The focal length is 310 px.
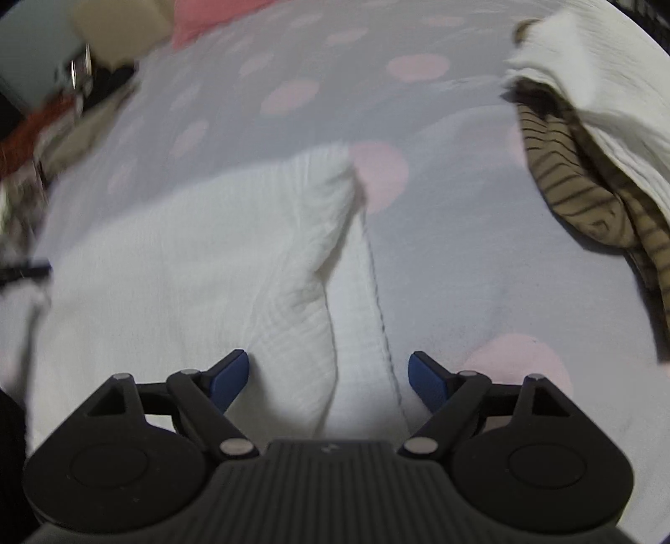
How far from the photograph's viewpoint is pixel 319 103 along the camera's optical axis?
0.28 metres

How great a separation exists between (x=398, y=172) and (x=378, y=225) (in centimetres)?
4.8

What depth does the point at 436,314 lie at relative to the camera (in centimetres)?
16.2

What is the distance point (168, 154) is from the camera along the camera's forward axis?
1.107 feet

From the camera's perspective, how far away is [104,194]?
36.5 cm

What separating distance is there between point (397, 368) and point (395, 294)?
0.04m

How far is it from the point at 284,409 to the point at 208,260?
0.12 m

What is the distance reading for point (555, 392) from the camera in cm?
7.0

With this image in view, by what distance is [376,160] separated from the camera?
0.22m

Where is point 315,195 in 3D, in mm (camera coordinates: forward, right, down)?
(183, -10, -52)

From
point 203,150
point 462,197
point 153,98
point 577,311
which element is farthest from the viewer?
point 153,98

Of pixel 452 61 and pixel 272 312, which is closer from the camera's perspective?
pixel 272 312

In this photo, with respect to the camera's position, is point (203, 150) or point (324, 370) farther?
point (203, 150)

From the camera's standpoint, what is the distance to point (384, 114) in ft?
0.80

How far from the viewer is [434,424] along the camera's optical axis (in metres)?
0.07

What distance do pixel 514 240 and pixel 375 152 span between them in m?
0.12

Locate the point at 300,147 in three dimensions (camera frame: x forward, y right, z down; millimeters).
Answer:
(253, -28, -117)

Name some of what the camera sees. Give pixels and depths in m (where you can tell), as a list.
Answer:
- white cloth [594, 84]
- tan striped garment [586, 196]: 0.139 m
